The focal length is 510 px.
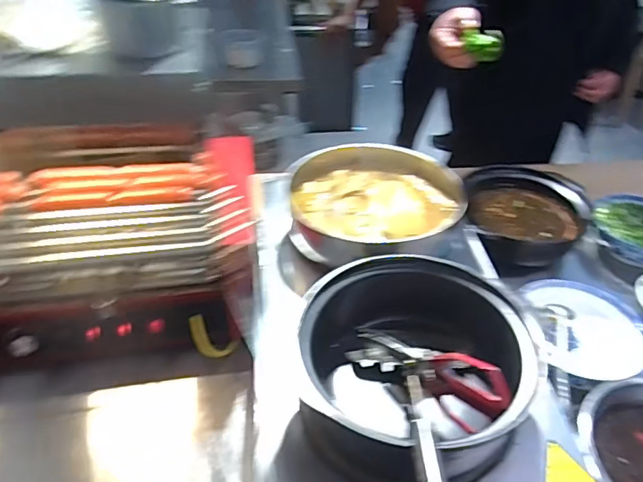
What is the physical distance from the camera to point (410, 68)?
88.48 inches

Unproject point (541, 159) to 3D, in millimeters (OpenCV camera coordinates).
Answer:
(725, -270, 1615)

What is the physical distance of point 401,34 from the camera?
215.5cm

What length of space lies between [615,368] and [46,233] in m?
0.938

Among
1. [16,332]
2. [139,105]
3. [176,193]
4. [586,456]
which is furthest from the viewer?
[139,105]

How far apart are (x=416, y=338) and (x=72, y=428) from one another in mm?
570

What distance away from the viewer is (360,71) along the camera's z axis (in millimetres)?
2396

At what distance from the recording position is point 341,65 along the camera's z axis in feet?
7.740

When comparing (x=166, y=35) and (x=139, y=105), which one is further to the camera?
(x=139, y=105)

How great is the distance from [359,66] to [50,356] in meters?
1.944

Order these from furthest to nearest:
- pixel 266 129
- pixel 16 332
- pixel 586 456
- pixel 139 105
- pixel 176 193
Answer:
pixel 266 129 → pixel 139 105 → pixel 176 193 → pixel 16 332 → pixel 586 456

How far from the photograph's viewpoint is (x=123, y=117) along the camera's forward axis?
1034 mm

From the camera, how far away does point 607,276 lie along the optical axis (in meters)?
0.983

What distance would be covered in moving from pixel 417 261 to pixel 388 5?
5.740ft

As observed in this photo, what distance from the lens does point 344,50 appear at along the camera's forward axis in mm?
2321

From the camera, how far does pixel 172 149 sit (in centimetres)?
105.8

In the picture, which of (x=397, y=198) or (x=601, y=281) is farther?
(x=601, y=281)

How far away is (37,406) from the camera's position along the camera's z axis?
82.9 centimetres

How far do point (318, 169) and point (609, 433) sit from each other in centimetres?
60.3

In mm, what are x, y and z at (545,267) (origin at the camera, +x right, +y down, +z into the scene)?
(440, 52, 961)

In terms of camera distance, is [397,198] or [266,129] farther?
[266,129]

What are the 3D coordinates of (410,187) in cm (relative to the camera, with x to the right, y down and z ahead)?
(15.9, -9.5, 89.5)

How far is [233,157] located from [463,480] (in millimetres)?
642
